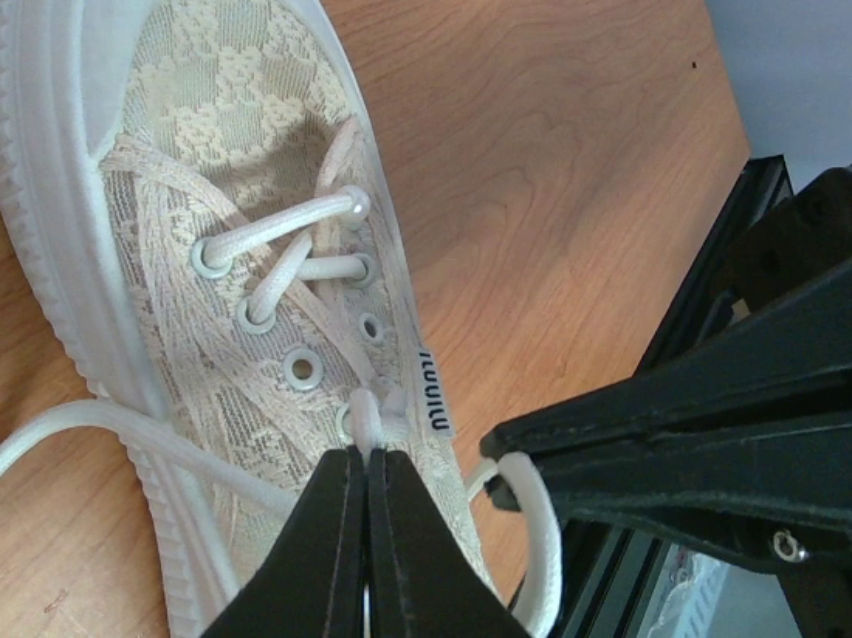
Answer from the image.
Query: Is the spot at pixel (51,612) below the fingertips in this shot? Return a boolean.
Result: True.
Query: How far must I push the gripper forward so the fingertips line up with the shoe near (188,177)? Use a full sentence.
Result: In the pointing direction, the distance still to close between the jaws and the shoe near (188,177) is 2.0 in.
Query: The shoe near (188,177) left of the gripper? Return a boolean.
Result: True
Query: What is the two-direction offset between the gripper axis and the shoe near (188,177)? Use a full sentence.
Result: The in-plane displacement from the gripper axis to the shoe near (188,177) amounts to 1.5 in to the left and 1.4 in up.
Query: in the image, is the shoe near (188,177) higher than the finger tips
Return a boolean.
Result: True.
